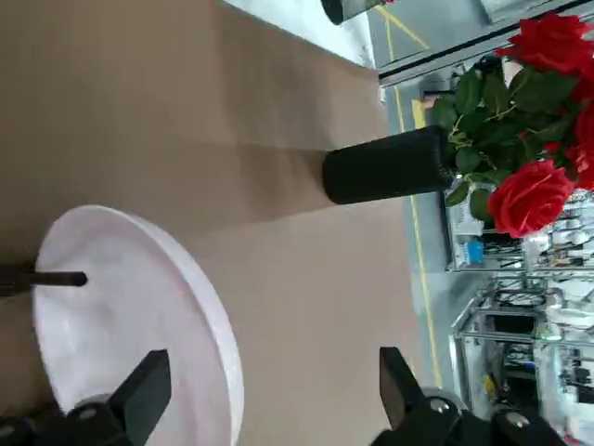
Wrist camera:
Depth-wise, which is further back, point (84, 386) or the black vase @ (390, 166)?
The black vase @ (390, 166)

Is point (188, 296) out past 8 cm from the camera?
Yep

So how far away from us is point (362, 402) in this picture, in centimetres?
62.7 cm

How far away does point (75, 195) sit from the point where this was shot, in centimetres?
29.7 cm

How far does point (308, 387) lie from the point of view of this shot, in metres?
0.514 m

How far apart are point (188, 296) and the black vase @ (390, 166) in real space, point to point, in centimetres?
41.0 cm

